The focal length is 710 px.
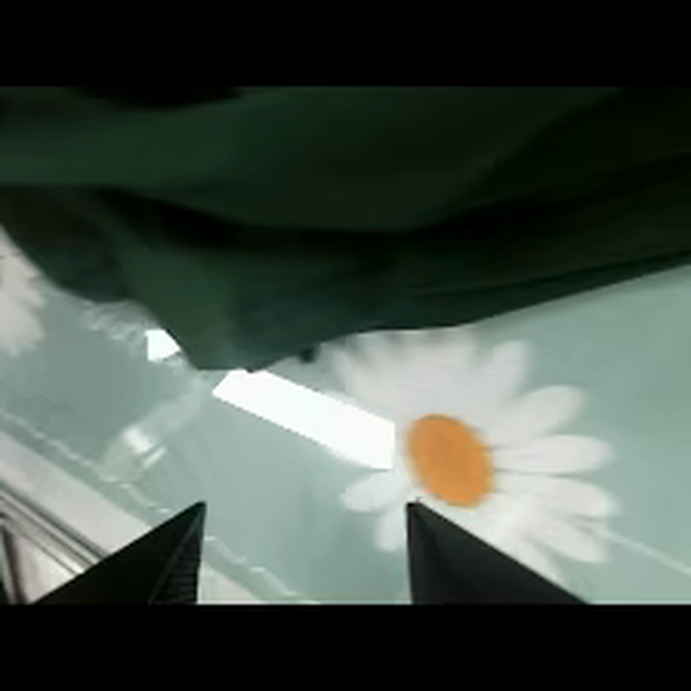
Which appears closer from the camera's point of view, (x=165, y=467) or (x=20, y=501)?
(x=165, y=467)

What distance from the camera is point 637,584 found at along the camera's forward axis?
0.818 feet

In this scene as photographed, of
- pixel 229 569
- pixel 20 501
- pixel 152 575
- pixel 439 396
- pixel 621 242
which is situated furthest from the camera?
pixel 20 501

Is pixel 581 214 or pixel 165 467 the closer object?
pixel 581 214

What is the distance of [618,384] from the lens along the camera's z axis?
229 mm

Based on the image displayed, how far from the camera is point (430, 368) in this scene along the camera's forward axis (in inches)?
10.64

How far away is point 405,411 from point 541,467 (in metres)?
0.06

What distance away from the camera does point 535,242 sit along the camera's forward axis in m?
0.23

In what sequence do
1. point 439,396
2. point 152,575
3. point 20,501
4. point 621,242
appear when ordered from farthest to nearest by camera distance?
point 20,501 > point 439,396 > point 621,242 > point 152,575

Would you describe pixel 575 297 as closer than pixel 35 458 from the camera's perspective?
Yes

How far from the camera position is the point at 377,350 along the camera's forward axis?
28.3 cm

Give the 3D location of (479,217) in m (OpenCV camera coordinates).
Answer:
(0.060, -0.056, 0.235)

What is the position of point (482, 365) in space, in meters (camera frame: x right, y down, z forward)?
(0.066, -0.007, 0.256)

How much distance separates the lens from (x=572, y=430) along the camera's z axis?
244 millimetres

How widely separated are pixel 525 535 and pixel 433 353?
3.07 inches

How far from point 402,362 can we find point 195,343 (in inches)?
3.73

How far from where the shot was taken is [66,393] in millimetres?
443

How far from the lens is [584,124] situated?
20.8cm

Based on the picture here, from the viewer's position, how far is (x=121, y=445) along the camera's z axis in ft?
1.40

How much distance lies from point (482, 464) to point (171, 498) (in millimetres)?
206

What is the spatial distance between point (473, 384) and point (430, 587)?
106mm

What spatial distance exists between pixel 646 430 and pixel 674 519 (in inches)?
1.27

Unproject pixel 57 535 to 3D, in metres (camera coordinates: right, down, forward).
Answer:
(-0.178, 0.110, 0.519)
